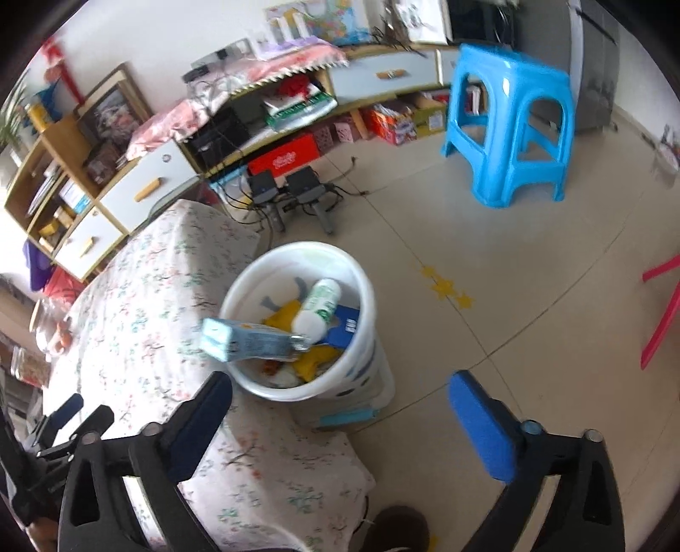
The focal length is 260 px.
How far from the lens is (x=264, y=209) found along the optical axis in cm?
75.7

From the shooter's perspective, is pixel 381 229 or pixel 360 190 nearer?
pixel 381 229

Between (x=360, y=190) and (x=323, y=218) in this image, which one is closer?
(x=323, y=218)

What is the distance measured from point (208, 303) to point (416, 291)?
0.448m

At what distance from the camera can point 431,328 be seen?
54.4cm

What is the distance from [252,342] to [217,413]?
0.163 metres

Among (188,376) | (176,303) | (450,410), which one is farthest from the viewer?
(450,410)

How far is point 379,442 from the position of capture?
45.7 cm

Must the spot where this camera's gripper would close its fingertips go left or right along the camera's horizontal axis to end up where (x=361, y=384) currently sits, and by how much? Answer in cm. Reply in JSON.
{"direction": "right", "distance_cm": 2.7}

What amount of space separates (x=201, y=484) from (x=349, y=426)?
0.342m

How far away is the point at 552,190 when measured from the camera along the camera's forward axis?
0.640 meters

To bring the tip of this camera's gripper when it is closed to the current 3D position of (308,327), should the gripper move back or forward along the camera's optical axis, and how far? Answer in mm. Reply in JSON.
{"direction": "forward", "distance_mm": 160}

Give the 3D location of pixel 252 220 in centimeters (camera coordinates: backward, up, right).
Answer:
(-84.1, 27.3, -30.9)

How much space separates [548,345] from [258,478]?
60.5cm

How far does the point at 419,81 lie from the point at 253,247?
0.929 meters

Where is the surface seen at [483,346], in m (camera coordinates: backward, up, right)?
(-0.496, -0.101, 0.302)

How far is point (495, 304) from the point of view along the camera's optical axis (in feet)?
1.738

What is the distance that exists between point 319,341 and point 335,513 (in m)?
0.206

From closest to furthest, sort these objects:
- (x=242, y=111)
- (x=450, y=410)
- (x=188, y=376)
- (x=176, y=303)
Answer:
(x=188, y=376) < (x=176, y=303) < (x=450, y=410) < (x=242, y=111)

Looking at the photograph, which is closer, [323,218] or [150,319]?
[150,319]

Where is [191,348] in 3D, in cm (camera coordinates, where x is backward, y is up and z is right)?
(-26.9, -5.9, -17.6)

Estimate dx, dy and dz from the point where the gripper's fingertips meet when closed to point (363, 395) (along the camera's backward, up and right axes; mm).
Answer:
(-253, -112, 32)

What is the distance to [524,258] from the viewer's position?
56.1cm

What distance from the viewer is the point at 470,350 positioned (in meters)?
0.500

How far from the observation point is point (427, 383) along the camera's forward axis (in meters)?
0.491

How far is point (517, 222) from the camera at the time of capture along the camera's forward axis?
2.021ft

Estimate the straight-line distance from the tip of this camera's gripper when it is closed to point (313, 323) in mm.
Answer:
168
